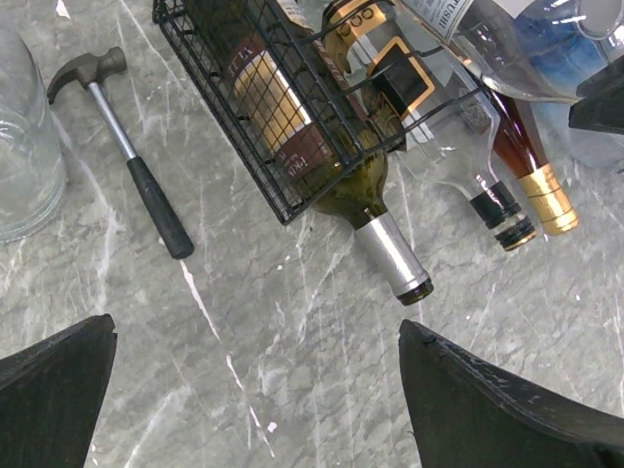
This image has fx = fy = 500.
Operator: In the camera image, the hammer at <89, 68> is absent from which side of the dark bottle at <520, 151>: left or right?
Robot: right
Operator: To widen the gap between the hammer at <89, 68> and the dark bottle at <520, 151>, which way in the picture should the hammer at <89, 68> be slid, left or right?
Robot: left
